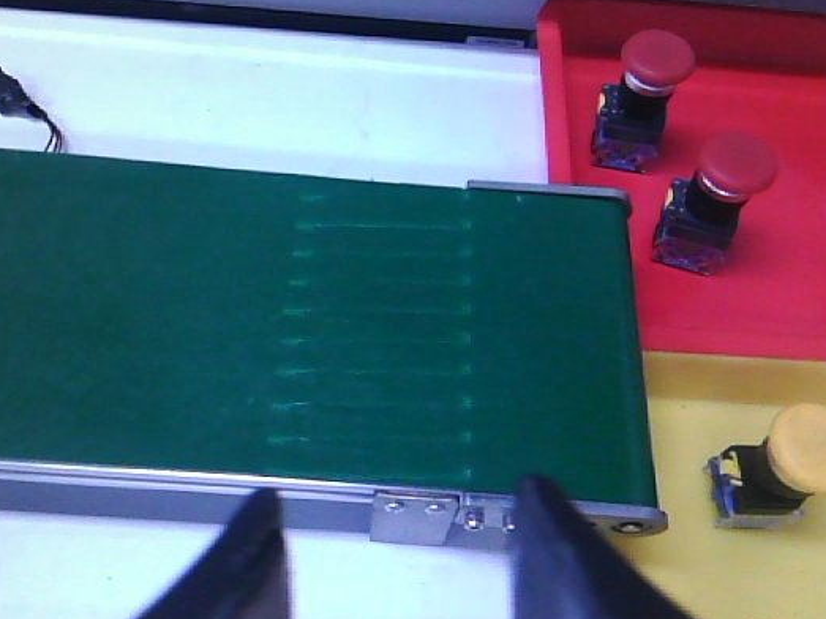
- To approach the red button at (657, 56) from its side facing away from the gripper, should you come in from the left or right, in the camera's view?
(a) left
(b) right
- (b)
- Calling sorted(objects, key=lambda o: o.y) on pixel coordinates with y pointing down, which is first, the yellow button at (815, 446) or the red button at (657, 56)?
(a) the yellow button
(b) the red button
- (b)
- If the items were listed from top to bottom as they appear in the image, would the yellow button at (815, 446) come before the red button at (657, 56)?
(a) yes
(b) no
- (b)
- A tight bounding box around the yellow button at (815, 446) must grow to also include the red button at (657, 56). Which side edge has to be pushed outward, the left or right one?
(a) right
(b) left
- (b)
